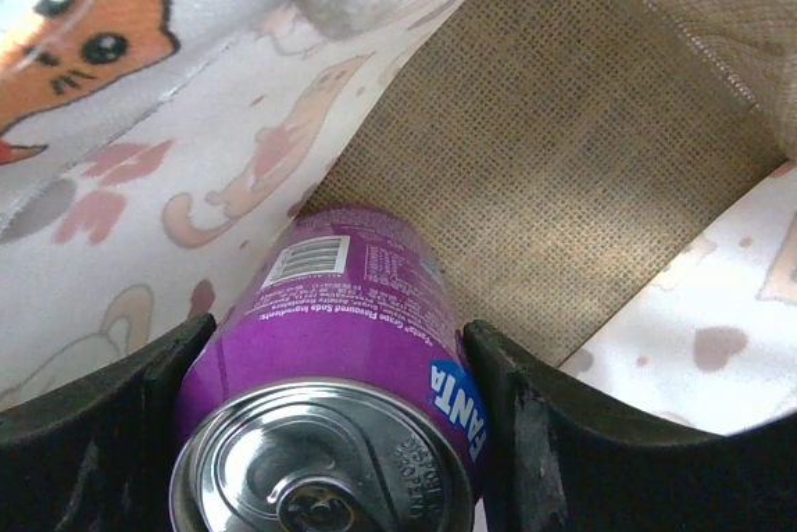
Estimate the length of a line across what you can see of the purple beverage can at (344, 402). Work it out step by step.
Physical size ≈ 5.8 cm
Edge pixels: (177, 402), (482, 402)
Size in the image = 482 - 177 = 305 px
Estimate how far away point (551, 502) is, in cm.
8.5
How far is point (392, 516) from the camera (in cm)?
9.5
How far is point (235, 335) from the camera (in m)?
0.103
